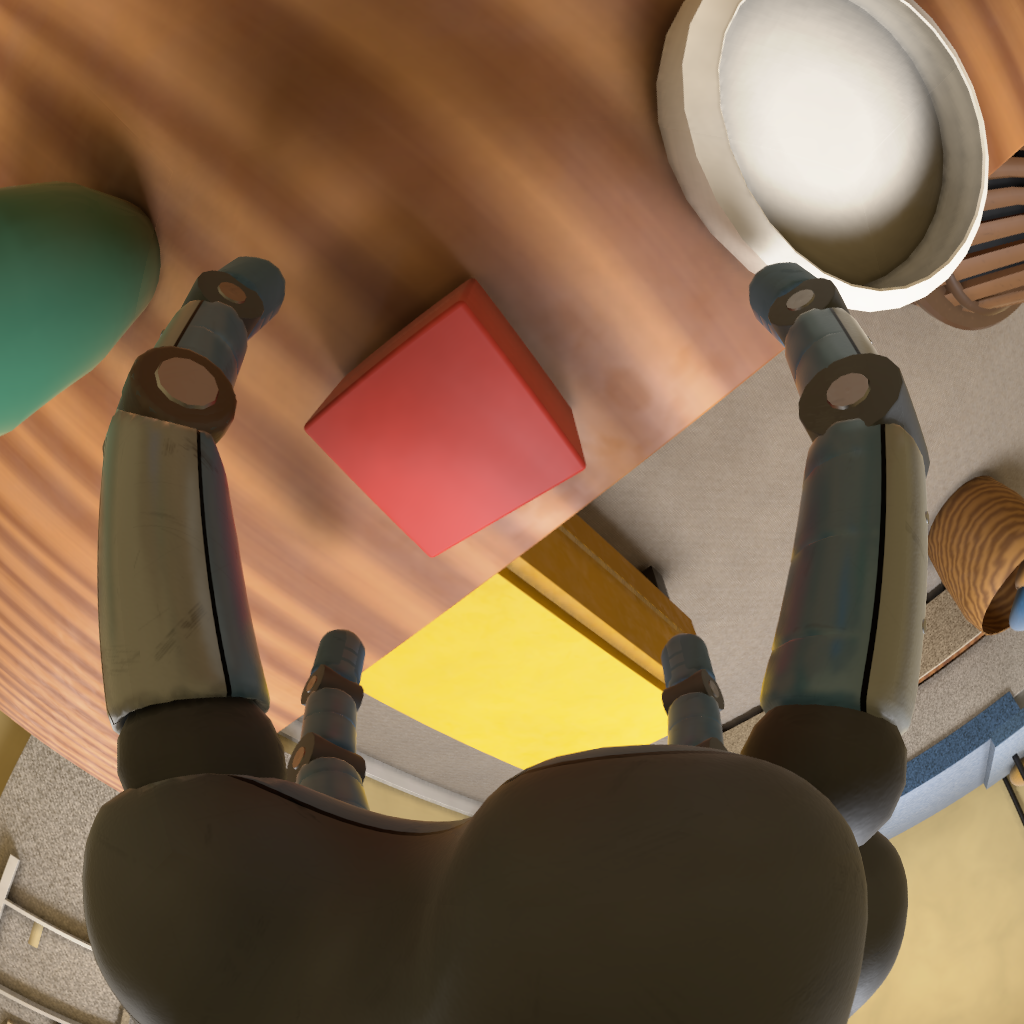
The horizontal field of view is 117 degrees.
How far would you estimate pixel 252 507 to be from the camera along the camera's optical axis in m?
0.24

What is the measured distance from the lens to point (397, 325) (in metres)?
0.19

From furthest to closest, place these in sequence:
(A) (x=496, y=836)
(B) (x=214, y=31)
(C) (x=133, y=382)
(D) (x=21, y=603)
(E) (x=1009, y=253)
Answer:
1. (E) (x=1009, y=253)
2. (D) (x=21, y=603)
3. (B) (x=214, y=31)
4. (C) (x=133, y=382)
5. (A) (x=496, y=836)

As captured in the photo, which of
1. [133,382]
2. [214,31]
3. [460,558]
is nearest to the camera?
[133,382]

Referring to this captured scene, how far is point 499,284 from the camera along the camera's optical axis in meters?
0.18

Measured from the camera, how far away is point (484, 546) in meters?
0.25

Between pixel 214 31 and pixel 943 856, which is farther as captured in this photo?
pixel 943 856

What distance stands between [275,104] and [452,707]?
1018 millimetres

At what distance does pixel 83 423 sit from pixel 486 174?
245mm

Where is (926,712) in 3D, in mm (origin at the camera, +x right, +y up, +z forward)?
(1531, -741, 1307)

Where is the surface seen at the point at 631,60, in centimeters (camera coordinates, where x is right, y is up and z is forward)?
(4.3, 16.2, 12.6)

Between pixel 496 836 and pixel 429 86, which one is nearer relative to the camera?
pixel 496 836

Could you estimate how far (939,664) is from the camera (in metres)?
1.32

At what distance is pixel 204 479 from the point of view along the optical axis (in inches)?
2.60

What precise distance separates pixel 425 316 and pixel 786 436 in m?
1.25

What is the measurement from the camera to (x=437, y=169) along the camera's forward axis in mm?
152

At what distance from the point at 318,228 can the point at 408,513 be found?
0.383 feet

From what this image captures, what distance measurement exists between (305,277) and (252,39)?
10.8 cm

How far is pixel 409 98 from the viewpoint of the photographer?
135 millimetres

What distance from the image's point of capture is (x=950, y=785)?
49.77 inches

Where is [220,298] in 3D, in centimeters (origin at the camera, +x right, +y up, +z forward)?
(-6.7, 4.9, 9.6)

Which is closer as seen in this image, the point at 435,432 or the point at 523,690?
the point at 435,432

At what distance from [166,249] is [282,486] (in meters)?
0.13
